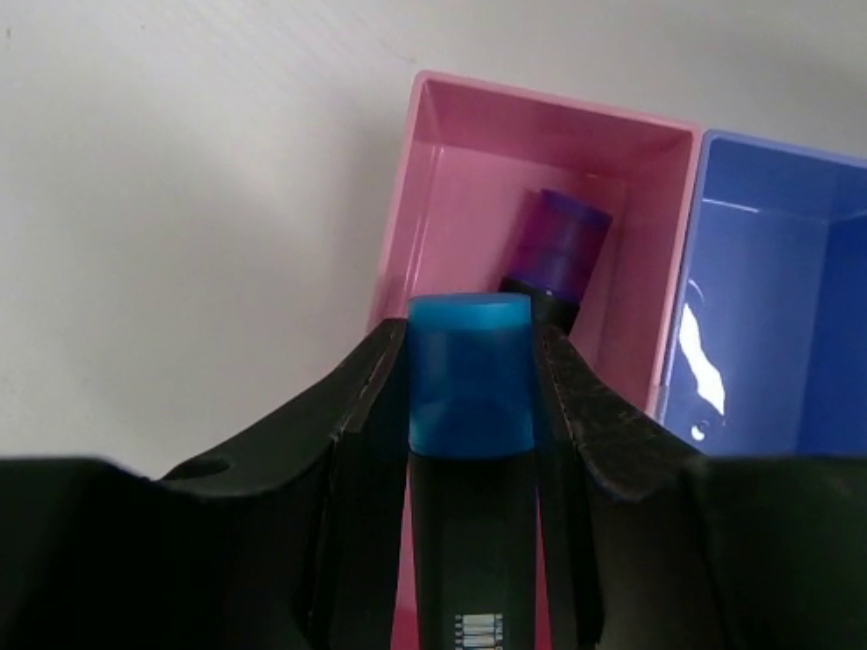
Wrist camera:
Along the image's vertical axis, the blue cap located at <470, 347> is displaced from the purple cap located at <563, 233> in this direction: down.
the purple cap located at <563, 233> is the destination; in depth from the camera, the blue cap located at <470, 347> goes farther
